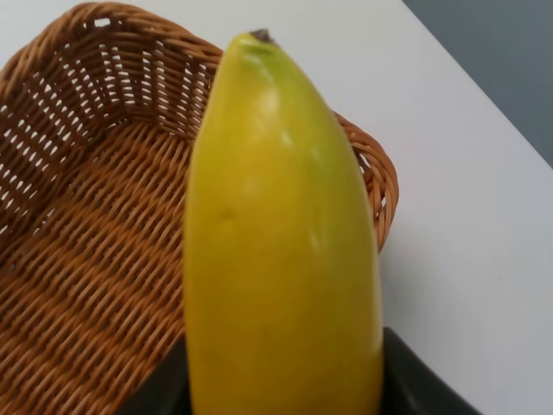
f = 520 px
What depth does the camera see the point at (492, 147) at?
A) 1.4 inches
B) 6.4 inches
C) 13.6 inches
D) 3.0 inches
C
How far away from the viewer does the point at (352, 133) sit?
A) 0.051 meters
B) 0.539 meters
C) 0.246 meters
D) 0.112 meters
C
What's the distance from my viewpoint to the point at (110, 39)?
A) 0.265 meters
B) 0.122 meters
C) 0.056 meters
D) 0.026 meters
A
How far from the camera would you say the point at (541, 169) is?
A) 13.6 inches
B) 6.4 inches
A
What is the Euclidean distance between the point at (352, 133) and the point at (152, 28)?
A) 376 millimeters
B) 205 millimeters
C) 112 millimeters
C
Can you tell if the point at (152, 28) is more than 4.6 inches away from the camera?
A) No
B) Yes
B
